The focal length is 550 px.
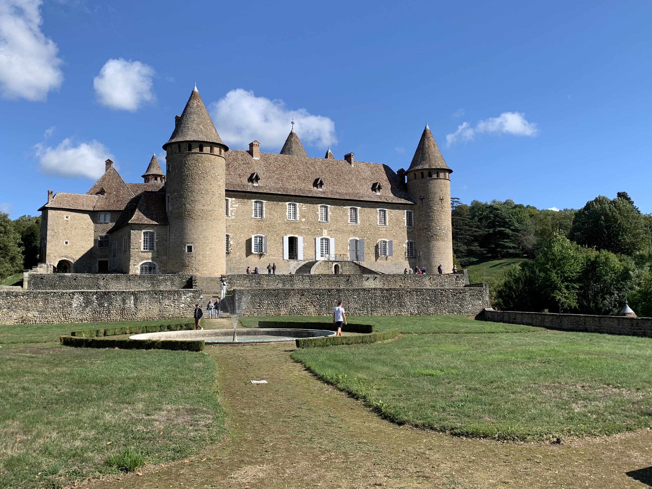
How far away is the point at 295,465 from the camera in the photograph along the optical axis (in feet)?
21.8

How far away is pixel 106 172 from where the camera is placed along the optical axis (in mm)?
47655

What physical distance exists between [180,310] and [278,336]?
350 inches

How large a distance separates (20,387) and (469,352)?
458 inches

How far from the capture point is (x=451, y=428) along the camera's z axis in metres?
8.16

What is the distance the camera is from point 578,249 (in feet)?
132

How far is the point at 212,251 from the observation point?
38.7 meters

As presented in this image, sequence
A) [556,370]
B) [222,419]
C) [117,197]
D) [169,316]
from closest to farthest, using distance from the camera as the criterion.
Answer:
1. [222,419]
2. [556,370]
3. [169,316]
4. [117,197]

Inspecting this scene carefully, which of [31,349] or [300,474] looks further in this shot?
[31,349]

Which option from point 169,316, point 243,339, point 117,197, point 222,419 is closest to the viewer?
point 222,419

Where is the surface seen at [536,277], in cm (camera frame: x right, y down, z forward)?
(1392, 220, 3737)

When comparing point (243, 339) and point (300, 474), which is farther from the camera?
point (243, 339)

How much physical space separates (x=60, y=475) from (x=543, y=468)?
5520mm

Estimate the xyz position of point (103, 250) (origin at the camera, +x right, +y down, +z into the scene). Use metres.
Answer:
(-18.42, 0.47, 44.13)

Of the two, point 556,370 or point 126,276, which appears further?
point 126,276

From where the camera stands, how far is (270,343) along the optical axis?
19922 mm

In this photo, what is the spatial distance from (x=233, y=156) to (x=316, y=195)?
7546 millimetres

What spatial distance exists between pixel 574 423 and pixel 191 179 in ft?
109

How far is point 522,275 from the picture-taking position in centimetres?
3841

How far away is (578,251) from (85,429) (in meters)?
38.3

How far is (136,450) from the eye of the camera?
6707 millimetres

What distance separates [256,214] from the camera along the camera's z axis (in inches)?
1694

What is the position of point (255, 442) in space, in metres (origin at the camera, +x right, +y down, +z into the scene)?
(-0.98, 2.72, 7.53)
